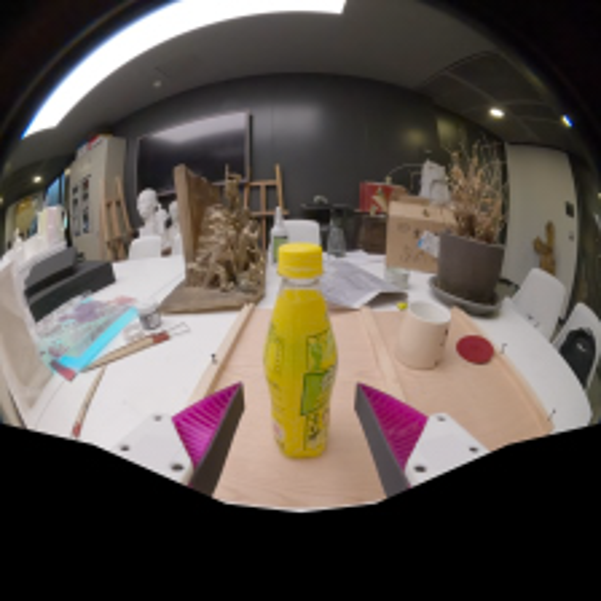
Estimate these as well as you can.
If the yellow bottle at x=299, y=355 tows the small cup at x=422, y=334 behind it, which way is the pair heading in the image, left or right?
left
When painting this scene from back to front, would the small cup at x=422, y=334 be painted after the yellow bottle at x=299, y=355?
no
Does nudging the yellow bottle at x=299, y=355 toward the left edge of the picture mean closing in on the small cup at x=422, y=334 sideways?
no
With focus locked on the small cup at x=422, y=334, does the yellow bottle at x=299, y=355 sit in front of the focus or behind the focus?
in front of the focus
